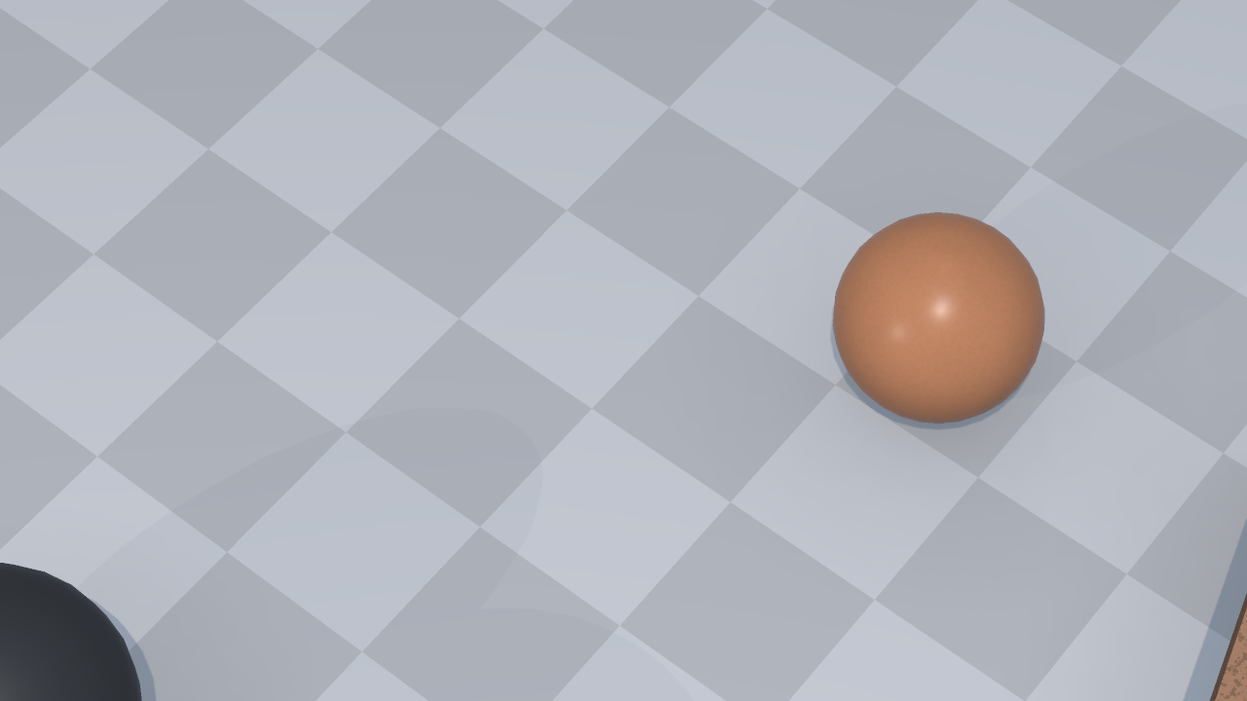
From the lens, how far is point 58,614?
528 millimetres

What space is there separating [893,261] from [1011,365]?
31 millimetres

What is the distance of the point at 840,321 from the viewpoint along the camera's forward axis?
59.1cm

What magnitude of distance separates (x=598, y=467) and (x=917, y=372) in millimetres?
70

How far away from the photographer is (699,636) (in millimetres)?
582

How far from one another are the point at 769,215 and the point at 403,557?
0.114 meters

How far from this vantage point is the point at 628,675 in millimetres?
577

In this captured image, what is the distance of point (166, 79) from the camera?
2.161ft

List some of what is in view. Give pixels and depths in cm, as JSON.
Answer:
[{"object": "ball", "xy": [938, 317], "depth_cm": 57.6}]

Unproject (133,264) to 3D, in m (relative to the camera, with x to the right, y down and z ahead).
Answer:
(-0.105, -0.019, 0.631)

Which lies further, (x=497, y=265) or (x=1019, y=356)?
(x=497, y=265)

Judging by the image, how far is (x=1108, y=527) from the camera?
0.595m

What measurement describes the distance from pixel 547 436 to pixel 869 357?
7.0 centimetres

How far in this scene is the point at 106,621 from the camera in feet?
1.772

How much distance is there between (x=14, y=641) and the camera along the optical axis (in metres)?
0.519

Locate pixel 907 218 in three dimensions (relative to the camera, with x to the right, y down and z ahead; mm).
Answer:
(57, -27, 595)

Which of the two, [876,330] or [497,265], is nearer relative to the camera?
[876,330]
